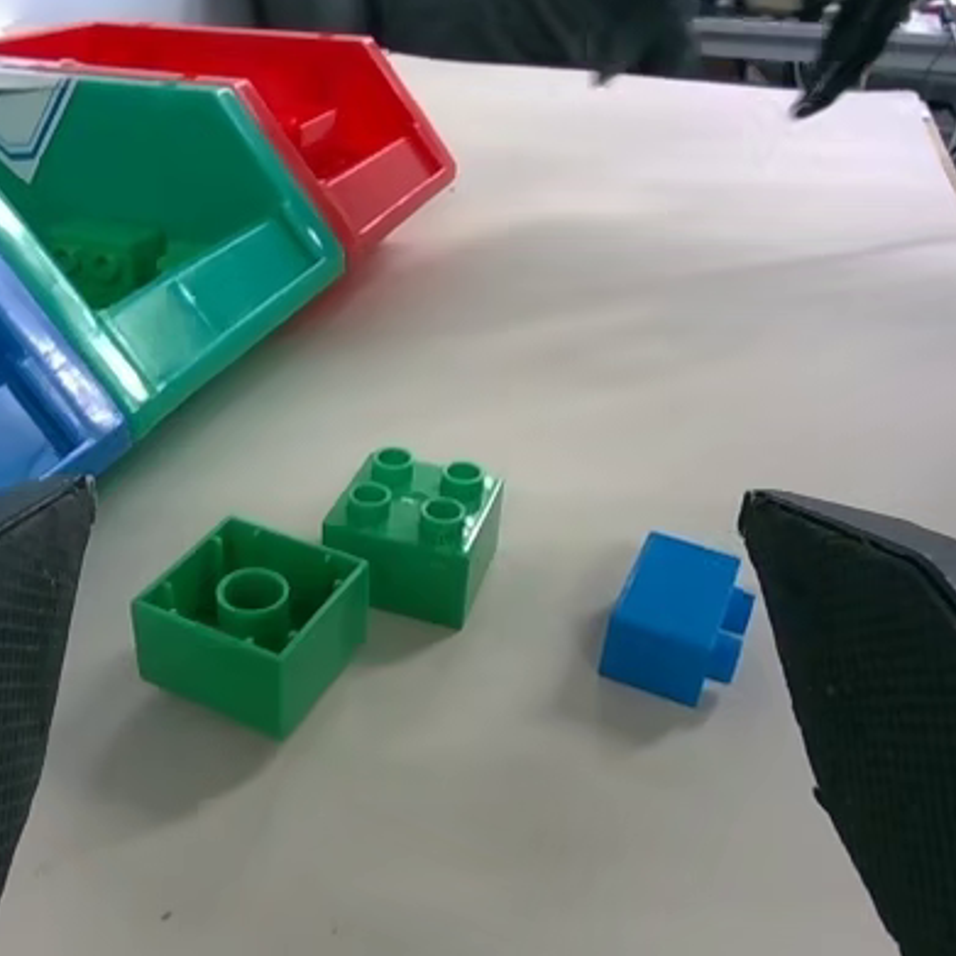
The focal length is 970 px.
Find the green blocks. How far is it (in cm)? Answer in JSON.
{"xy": [250, 622], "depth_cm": 17.3}
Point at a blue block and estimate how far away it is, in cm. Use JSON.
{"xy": [676, 617], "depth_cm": 18.0}
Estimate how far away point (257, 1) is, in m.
1.12
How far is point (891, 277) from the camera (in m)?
0.37
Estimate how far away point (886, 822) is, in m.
0.07
